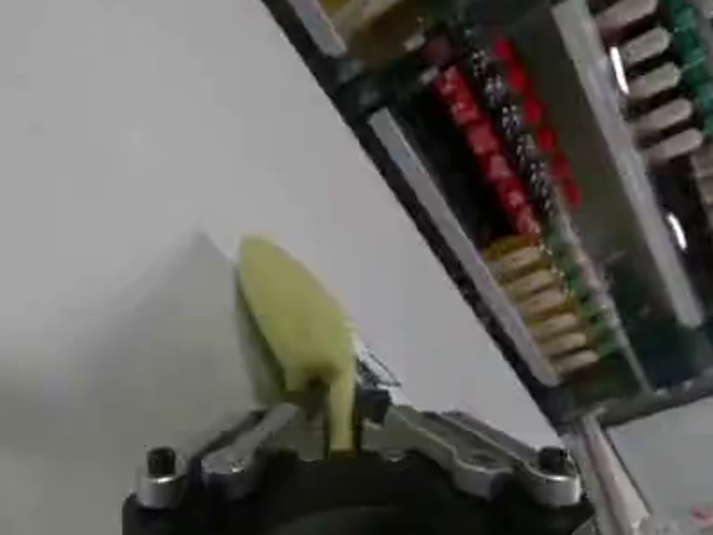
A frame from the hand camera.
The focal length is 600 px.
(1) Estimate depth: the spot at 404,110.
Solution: about 112.5 centimeters
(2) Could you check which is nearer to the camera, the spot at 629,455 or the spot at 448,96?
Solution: the spot at 448,96
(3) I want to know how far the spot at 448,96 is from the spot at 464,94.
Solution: about 2.9 centimeters
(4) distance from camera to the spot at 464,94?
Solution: about 109.9 centimeters
